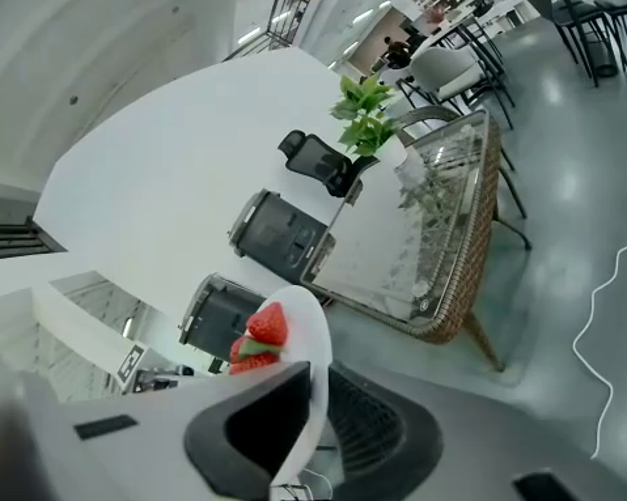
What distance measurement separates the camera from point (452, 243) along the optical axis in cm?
31.1

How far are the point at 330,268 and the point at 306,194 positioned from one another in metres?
1.599

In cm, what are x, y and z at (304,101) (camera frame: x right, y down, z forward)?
(-11.8, -177.3, 208.1)

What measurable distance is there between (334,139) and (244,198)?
1.234 meters

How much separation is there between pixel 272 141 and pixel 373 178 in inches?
64.46

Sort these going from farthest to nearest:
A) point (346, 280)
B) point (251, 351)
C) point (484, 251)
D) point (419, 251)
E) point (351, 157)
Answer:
point (351, 157)
point (346, 280)
point (419, 251)
point (484, 251)
point (251, 351)

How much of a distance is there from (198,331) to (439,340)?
62.50 inches

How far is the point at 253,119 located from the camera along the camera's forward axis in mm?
1934

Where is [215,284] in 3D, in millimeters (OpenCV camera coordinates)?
(-783, 260, 1472)

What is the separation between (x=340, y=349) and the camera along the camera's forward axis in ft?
4.309

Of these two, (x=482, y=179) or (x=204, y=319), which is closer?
(x=482, y=179)

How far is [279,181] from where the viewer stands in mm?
2035

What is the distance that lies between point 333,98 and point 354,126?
2243 millimetres

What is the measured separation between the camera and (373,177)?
0.795 m

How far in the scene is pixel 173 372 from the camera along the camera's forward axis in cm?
20.9

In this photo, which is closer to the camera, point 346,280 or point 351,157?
point 346,280

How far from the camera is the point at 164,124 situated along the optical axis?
67.25 inches

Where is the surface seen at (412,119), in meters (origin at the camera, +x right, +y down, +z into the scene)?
(0.549, -0.750, 0.949)

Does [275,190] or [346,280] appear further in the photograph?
[275,190]

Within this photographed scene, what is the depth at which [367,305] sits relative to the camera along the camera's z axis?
0.408 m

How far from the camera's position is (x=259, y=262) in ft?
5.215

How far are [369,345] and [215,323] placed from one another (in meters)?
1.131

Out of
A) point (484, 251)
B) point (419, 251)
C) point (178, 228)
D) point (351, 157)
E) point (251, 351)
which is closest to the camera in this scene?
point (251, 351)
